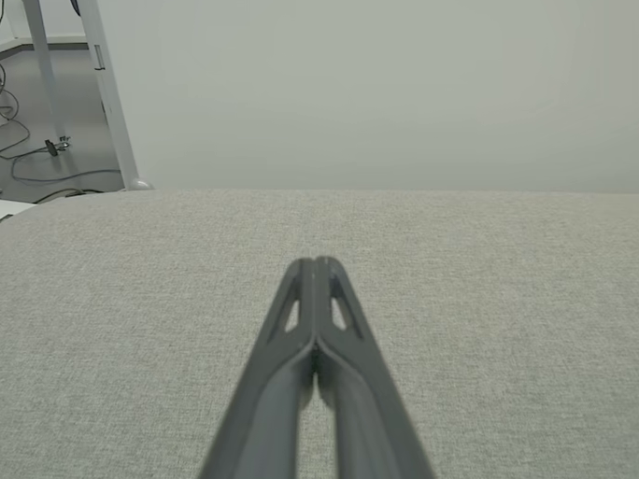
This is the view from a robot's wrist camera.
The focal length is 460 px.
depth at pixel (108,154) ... 1490 millimeters
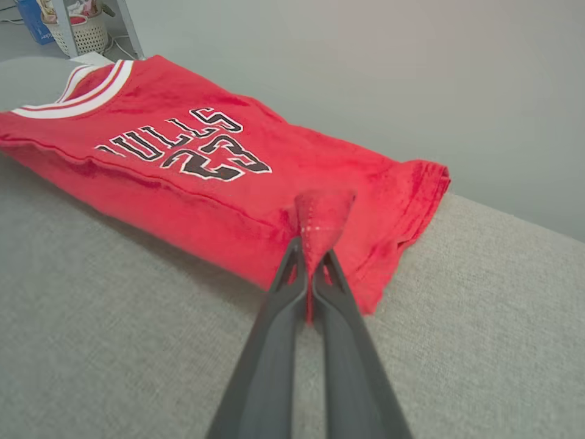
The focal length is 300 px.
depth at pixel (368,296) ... 204 millimeters
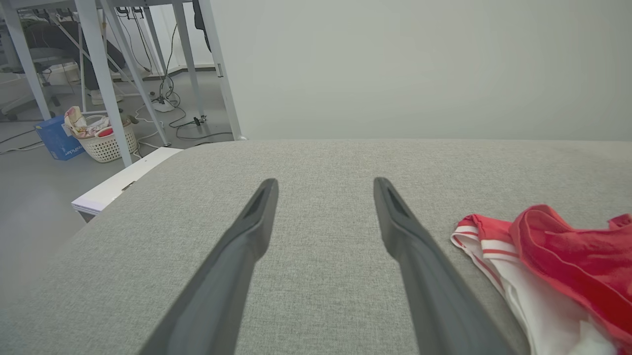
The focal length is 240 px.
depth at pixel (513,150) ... 376 millimeters
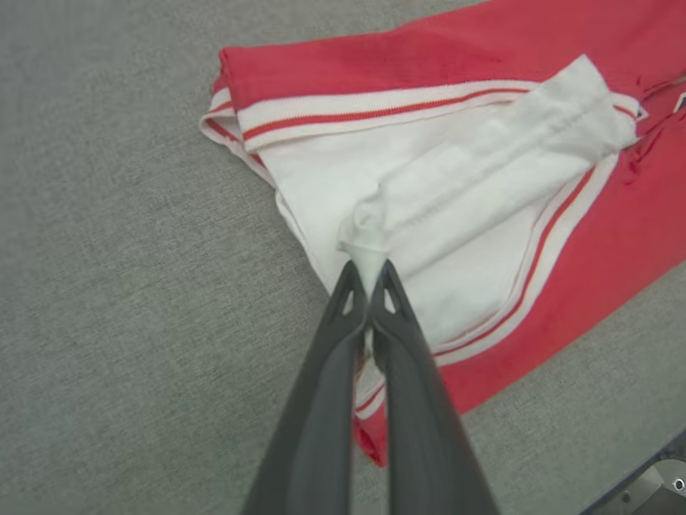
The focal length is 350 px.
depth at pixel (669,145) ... 163 millimeters
